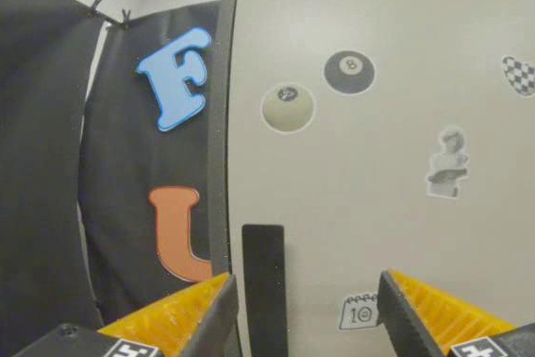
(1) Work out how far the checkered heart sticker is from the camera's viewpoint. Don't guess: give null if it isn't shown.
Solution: 21.8 cm
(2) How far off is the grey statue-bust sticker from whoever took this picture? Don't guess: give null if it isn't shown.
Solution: 22.1 cm
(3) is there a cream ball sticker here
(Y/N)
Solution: Y
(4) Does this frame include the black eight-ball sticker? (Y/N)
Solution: Y
